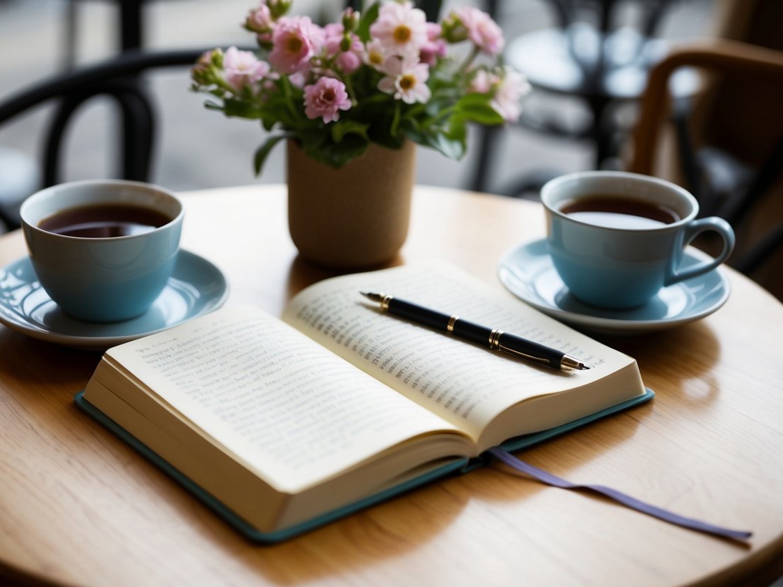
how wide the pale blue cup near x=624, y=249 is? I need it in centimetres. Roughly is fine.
About 8 centimetres across.
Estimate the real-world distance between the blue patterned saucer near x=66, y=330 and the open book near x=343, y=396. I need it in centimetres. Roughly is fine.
The distance is about 19 centimetres.
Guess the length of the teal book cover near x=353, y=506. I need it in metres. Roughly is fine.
Roughly 0.29 metres.
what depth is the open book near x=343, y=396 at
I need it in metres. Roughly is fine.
Roughly 0.72 metres.
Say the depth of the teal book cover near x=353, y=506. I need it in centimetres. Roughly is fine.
Roughly 67 centimetres.
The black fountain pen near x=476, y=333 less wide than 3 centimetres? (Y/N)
Y
